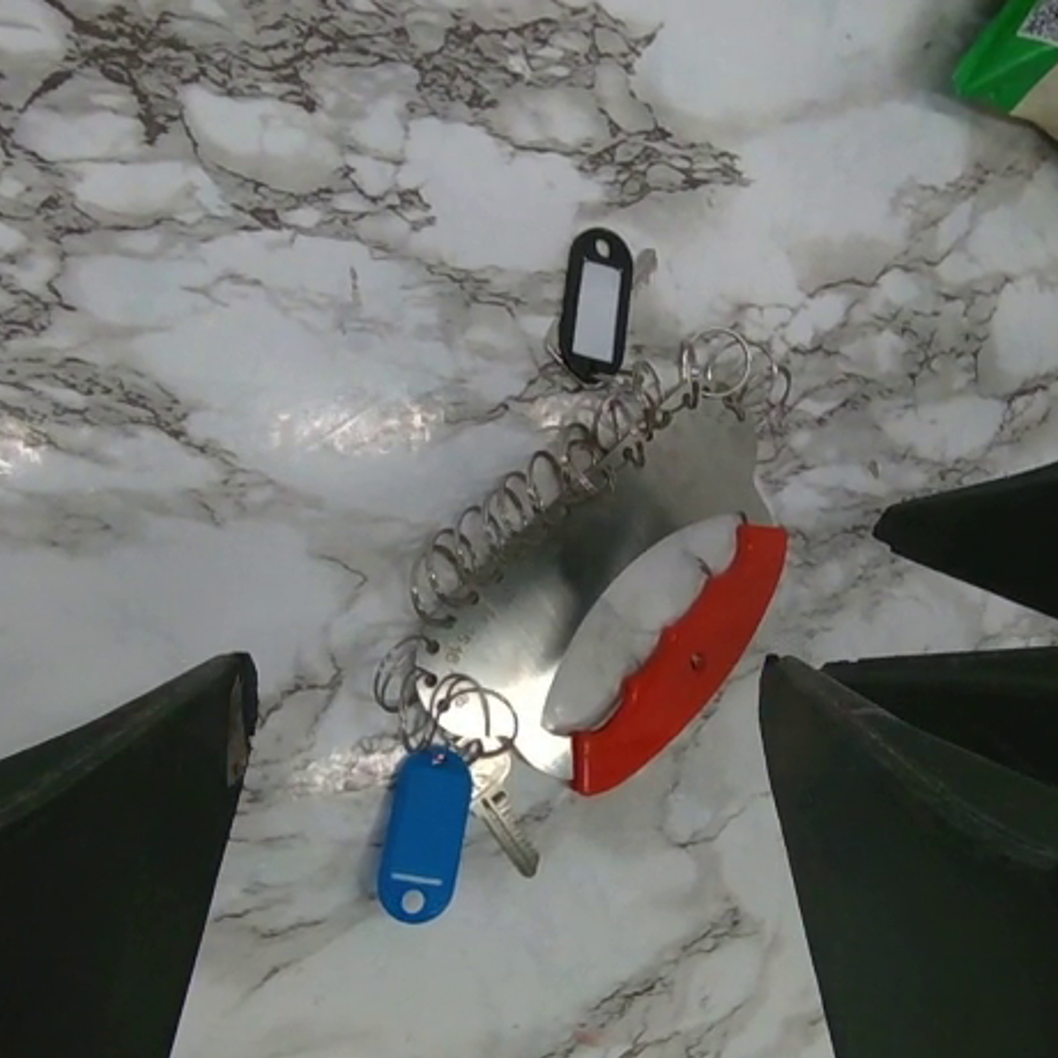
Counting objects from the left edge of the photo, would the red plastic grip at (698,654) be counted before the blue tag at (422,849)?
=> no
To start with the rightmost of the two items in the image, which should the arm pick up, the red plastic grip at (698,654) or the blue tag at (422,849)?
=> the red plastic grip
